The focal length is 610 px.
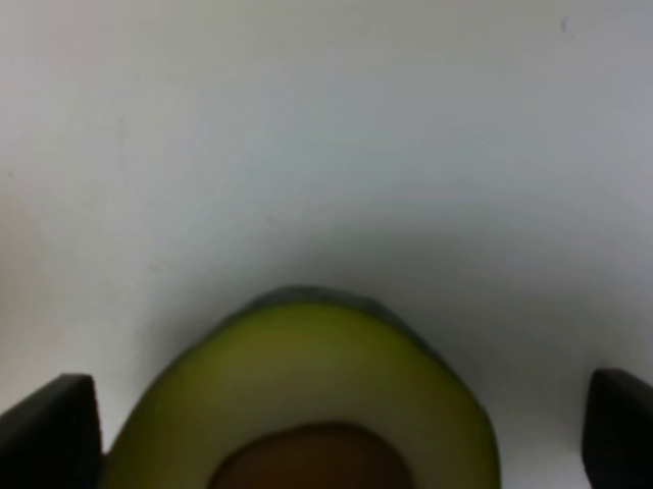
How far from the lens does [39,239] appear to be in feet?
0.440

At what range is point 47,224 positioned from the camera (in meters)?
0.133

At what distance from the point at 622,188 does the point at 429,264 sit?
0.039 meters

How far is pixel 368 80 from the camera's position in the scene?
0.397ft

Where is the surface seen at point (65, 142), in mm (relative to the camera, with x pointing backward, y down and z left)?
(-130, -23, 54)

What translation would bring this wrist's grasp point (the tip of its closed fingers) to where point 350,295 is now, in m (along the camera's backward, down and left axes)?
(-0.008, -0.021, 0.000)

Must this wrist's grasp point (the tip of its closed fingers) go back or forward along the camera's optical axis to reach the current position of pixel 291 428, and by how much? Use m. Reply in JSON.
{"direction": "back", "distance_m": 0.030}

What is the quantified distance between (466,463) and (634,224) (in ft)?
0.190

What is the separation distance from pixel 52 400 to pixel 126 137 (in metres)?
0.055

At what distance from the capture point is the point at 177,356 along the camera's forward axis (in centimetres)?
13.4

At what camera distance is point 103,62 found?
12.7 cm

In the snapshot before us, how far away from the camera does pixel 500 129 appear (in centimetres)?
12.0

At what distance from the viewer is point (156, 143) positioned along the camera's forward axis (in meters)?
0.128

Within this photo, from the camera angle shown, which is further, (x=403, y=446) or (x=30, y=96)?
(x=30, y=96)

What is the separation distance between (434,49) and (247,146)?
0.041 meters

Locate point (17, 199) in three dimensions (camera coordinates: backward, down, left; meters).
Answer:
(-0.133, -0.011, 0.066)

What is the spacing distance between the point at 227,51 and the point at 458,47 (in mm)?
45

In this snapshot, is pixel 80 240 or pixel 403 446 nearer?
pixel 403 446

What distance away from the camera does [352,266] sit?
0.127 meters

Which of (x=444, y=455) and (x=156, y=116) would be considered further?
(x=156, y=116)

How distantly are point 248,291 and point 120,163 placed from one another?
38 mm

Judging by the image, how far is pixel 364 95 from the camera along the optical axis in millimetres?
122

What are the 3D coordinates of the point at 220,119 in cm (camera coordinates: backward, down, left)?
(-12.5, -2.6, 2.1)

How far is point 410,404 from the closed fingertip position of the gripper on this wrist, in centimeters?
3.0

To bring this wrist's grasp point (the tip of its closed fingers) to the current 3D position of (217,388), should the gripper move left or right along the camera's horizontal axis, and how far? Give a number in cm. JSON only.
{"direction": "left", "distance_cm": 2.0}
